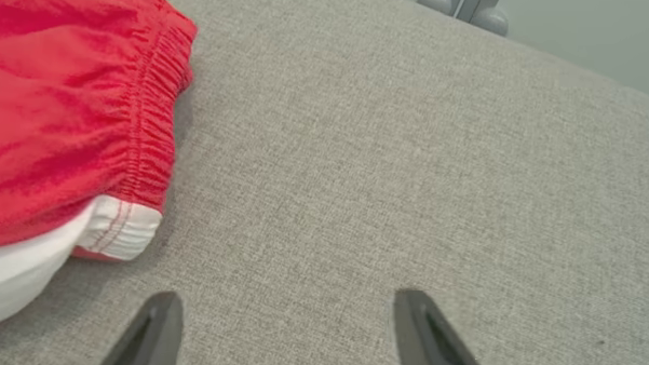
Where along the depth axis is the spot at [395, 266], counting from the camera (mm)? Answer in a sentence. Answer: The depth of the spot at [395, 266] is 213mm.
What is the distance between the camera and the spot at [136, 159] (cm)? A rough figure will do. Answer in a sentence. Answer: The spot at [136, 159] is at a depth of 17cm.
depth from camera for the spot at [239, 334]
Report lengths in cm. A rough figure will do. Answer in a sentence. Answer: The spot at [239, 334] is at a depth of 18cm.
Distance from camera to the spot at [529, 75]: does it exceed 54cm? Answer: No
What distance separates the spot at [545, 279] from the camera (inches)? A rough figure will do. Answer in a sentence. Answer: From the viewpoint of this photo, the spot at [545, 279] is 9in away.
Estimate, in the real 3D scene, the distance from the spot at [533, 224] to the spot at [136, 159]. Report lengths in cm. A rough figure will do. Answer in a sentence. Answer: Taking depth into account, the spot at [533, 224] and the spot at [136, 159] are 17cm apart.
